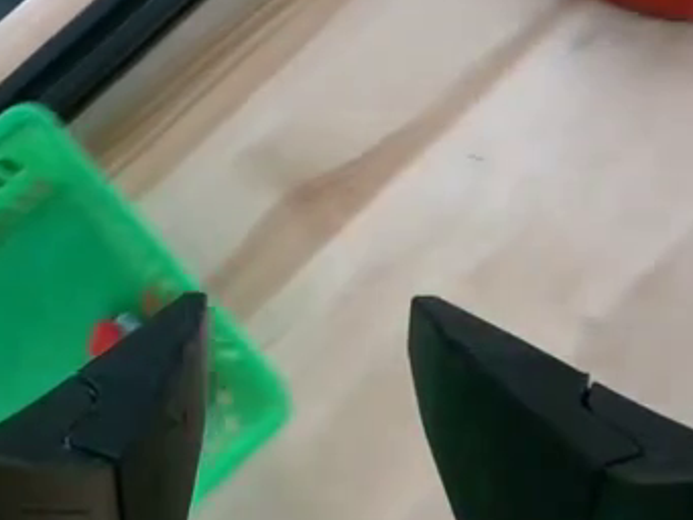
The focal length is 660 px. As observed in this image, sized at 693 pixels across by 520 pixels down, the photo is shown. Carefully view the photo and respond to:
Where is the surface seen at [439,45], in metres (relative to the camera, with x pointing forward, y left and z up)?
(0.247, -0.034, 0.080)

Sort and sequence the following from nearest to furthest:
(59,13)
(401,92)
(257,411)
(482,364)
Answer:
(482,364) < (257,411) < (59,13) < (401,92)

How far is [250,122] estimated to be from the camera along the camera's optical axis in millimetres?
234

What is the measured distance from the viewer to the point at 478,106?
0.815 ft

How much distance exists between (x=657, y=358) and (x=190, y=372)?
0.217 metres

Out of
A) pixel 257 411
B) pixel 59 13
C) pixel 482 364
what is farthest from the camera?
pixel 59 13

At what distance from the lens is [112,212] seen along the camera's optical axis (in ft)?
0.570

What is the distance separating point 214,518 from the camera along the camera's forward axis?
0.229 metres

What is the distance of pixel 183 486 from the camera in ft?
0.285

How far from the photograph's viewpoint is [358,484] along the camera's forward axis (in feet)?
0.779

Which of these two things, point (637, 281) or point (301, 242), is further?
point (637, 281)

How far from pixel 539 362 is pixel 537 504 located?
17 millimetres

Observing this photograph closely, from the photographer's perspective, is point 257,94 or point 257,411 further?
point 257,94

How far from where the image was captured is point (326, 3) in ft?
0.787

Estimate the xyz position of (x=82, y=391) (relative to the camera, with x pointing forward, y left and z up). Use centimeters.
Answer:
(7.0, 2.9, -1.5)

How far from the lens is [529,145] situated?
0.251 metres

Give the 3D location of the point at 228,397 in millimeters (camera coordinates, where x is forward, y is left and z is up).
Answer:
(193, 35, -40)

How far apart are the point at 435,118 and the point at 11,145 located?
147mm

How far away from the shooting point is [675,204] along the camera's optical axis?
0.260 metres

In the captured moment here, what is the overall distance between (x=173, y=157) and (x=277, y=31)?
0.060 m

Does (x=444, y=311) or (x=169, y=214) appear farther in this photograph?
(x=169, y=214)

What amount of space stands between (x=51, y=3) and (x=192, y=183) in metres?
0.081
